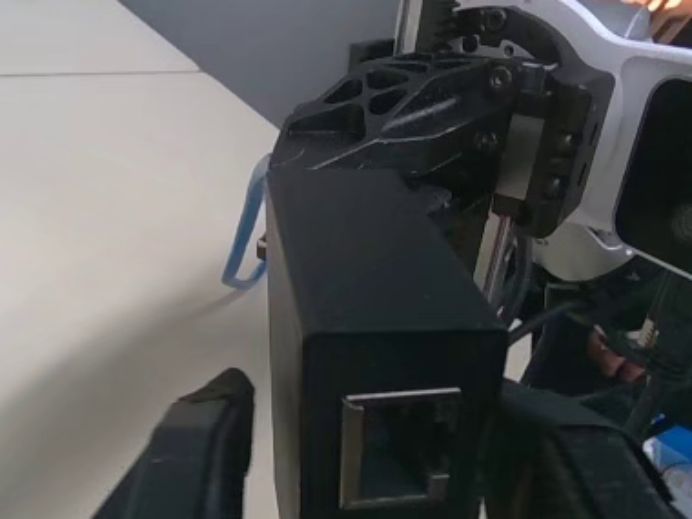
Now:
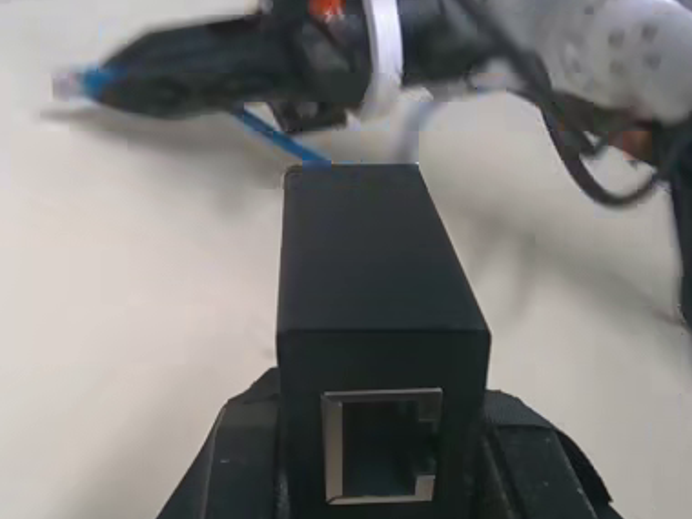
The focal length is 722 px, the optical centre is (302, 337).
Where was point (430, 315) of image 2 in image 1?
on the gripper
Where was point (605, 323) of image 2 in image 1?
hidden
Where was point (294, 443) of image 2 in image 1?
on the gripper
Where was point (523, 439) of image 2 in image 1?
on the gripper
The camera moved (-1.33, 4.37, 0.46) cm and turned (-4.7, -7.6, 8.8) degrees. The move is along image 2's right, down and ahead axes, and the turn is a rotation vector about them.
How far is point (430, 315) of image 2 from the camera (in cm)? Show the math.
In image 1: it moves with the camera, so can't triangulate
Depth ≈ 7.1 cm
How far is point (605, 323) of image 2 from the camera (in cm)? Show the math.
In image 1: hidden, so can't triangulate
Depth ≈ 35.6 cm
